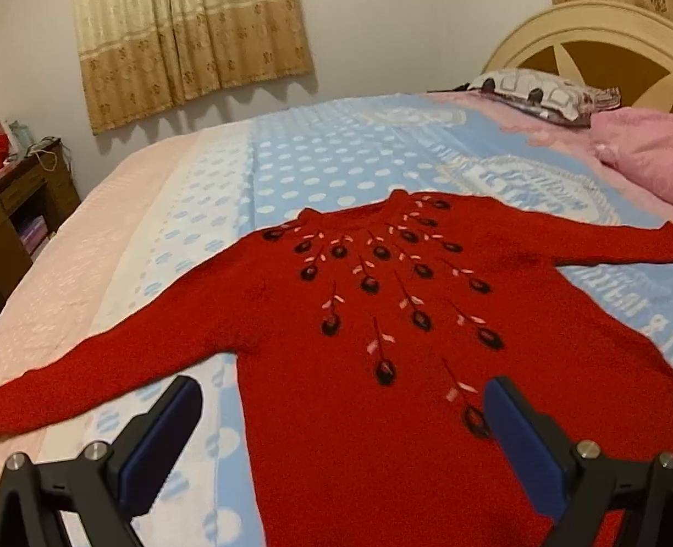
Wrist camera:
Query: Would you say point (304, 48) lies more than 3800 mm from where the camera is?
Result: no
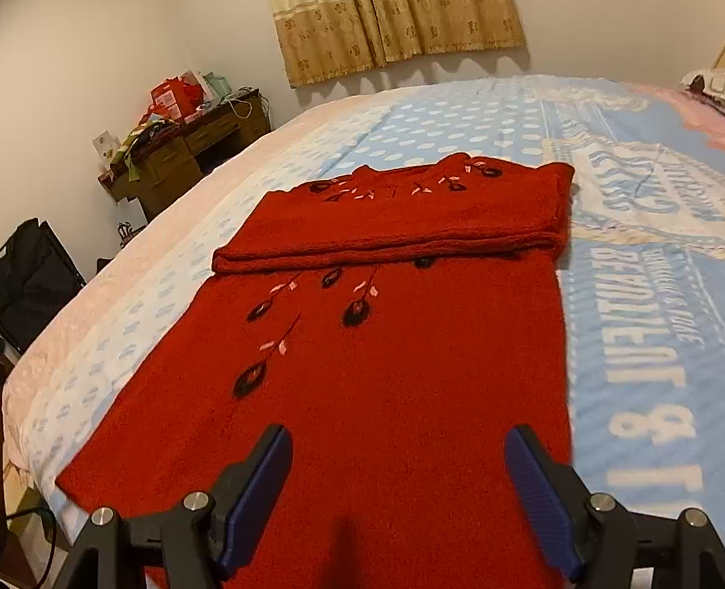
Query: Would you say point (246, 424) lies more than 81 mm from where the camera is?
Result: yes
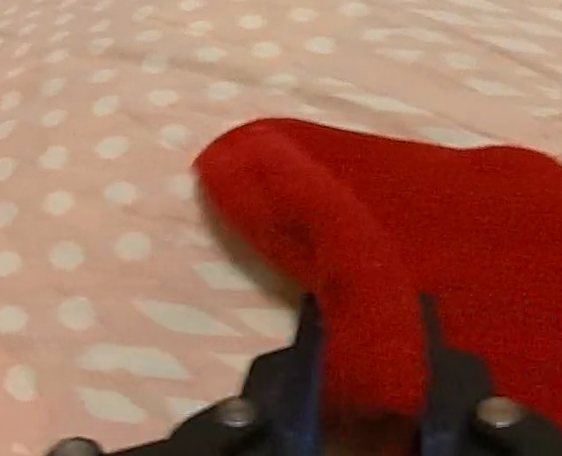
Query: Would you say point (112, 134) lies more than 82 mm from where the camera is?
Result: yes
